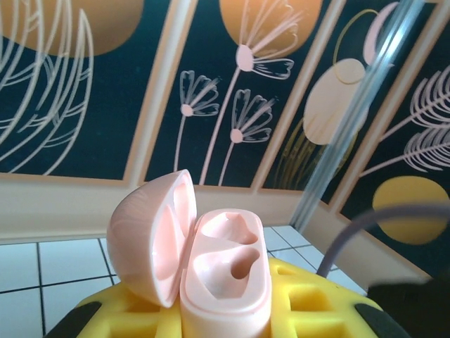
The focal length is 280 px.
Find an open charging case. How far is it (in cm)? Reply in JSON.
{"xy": [225, 282], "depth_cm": 6.8}
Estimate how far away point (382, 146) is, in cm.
78.2
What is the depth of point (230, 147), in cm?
65.9
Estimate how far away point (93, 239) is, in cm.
52.9
